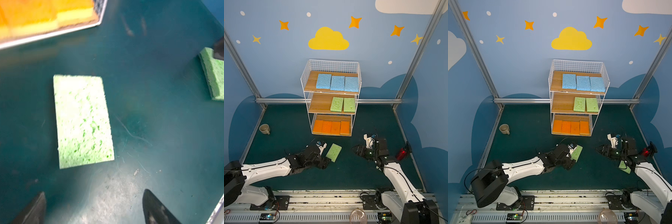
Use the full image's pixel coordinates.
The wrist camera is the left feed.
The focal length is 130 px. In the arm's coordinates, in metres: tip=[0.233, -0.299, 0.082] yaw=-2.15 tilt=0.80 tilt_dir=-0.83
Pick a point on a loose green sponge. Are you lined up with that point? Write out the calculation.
Loose green sponge: at (82, 120)
Where the gripper would land if lowered vertically: (78, 185)
Error right in the picture ≈ -0.002 m
Error up in the picture ≈ 0.075 m
Picture right, in the arm's axes = (cos(yaw), sin(yaw)) = (cos(-2.15), sin(-2.15)) = (-0.547, -0.837)
Picture up, in the arm's axes = (-sin(yaw), cos(yaw)) = (0.837, -0.547)
Move = error right × picture right + error up × picture up = -0.002 × (-0.547, -0.837) + 0.075 × (0.837, -0.547) = (0.064, -0.039) m
New position = tip + move = (0.233, -0.299) + (0.064, -0.039) = (0.297, -0.338) m
Distance to move = √(0.064² + (-0.039)²) = 0.075 m
Lined up (within 0.02 m)? 0.075 ≥ 0.02, so no
